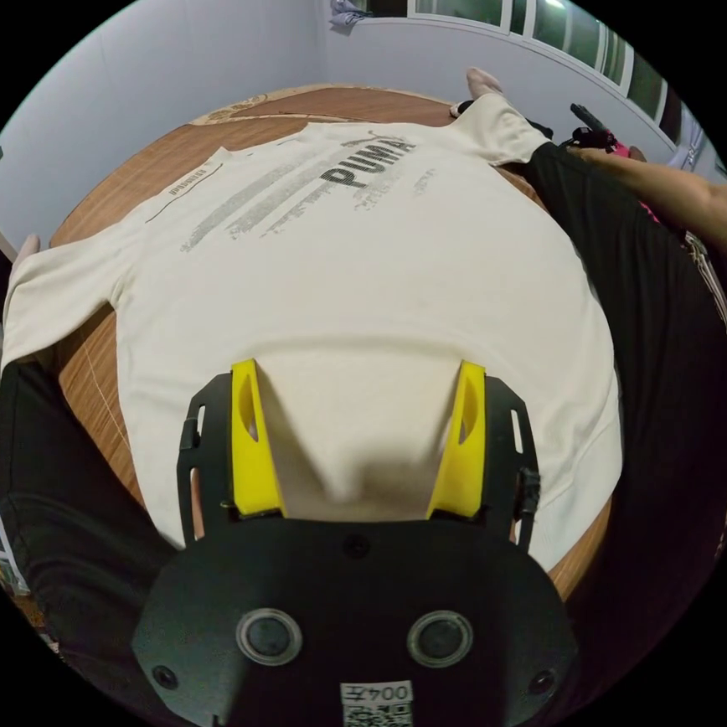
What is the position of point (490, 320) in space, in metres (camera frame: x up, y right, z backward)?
(0.041, 0.120, -0.203)

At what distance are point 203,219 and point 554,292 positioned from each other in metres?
0.48

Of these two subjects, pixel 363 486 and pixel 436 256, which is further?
pixel 436 256

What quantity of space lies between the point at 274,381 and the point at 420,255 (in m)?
0.19

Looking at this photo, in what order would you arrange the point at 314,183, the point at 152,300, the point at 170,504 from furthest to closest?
the point at 314,183
the point at 152,300
the point at 170,504

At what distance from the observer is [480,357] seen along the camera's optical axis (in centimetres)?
18.8

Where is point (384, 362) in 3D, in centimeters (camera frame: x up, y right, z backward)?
(0.1, 1.6, -18.5)

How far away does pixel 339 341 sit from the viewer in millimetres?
190

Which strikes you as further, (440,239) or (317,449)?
(440,239)

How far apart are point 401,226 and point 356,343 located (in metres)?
0.16

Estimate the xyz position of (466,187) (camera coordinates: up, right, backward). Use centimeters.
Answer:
(27.8, 16.5, -29.1)

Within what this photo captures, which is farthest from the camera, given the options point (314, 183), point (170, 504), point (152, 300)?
point (314, 183)

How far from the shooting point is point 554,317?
0.21 m

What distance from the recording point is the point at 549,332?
20.2 centimetres

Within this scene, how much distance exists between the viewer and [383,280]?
0.706 ft

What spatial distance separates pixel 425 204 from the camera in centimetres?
26.5

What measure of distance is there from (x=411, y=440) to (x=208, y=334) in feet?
0.65

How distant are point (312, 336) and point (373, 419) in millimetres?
83

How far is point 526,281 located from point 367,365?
0.697ft

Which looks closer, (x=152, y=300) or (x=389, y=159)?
(x=152, y=300)

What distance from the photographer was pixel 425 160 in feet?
1.05

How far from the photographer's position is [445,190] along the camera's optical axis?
0.28 metres

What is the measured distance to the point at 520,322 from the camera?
0.20m
